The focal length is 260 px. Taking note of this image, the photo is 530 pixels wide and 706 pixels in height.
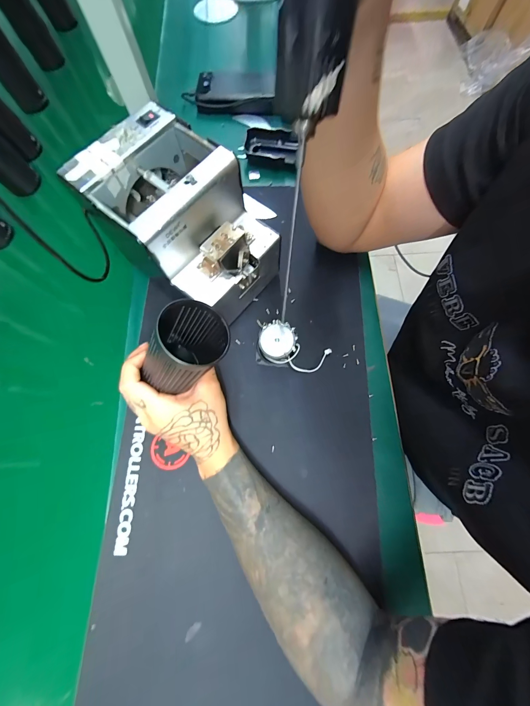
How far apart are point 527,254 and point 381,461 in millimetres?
239

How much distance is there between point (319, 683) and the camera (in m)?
0.194

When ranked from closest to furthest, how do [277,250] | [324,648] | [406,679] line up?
[406,679] → [324,648] → [277,250]

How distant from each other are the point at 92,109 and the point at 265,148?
545 mm

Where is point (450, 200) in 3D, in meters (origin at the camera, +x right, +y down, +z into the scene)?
(0.166, -0.136, 0.235)

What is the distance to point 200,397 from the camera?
0.871 feet

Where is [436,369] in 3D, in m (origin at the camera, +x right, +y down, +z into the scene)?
(0.183, 0.018, 0.280)

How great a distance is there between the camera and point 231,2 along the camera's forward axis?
1.976ft

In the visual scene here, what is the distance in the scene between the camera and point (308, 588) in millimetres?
217

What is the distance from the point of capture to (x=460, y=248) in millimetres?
232

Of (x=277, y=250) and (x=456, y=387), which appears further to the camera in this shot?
(x=277, y=250)

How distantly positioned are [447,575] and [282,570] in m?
0.927

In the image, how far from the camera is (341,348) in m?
0.342

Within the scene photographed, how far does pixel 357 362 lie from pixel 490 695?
26.2 cm

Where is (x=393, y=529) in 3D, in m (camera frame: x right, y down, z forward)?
(0.142, 0.195, 0.292)

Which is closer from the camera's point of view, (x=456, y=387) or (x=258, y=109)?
(x=456, y=387)

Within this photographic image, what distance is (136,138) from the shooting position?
0.259 m

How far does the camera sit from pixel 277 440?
31.7cm

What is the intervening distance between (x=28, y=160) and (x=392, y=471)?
2.515 feet

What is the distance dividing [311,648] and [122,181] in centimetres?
44.4

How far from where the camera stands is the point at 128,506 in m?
0.304

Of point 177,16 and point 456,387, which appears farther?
point 177,16

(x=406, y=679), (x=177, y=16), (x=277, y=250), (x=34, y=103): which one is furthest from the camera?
(x=177, y=16)
